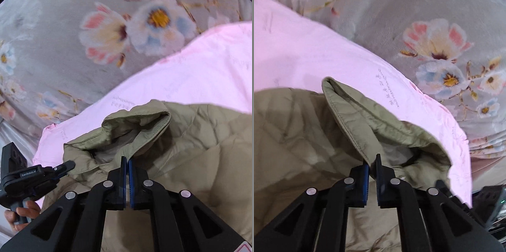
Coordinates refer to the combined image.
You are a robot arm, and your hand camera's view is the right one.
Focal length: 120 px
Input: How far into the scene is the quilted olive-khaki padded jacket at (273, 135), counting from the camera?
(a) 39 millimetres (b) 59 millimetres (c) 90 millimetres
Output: c
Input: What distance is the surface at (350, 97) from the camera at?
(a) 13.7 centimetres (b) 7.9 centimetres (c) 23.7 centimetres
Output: a
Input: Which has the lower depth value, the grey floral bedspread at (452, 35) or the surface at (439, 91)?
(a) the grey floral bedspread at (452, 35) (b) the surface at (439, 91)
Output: a
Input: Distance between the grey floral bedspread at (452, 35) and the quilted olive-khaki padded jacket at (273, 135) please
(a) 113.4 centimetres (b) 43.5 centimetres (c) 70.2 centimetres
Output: b
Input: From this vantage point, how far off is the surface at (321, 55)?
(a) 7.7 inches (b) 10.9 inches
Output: a
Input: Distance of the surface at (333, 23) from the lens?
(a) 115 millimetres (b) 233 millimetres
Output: b
